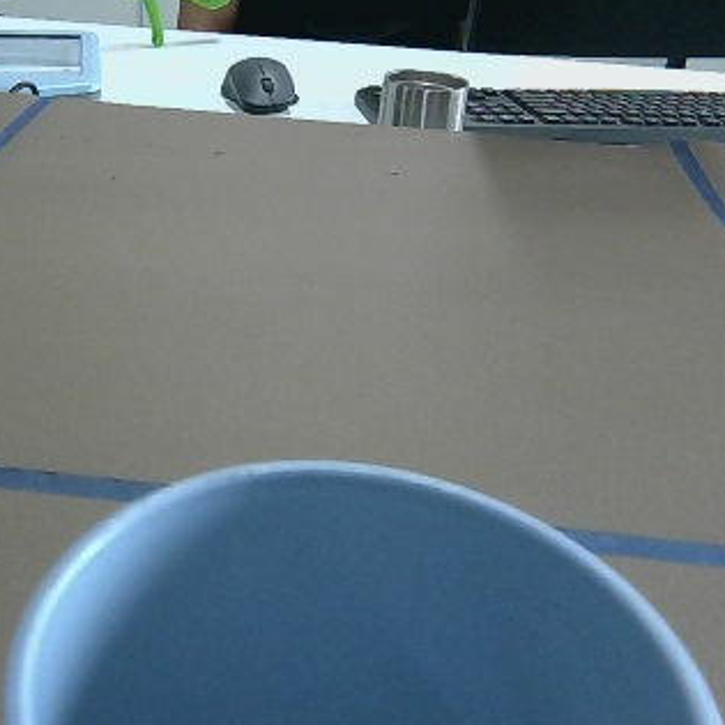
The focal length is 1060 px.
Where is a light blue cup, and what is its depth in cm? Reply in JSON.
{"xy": [281, 640], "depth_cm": 16.2}
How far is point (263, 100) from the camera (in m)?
1.044
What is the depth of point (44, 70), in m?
1.034
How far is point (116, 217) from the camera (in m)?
0.520
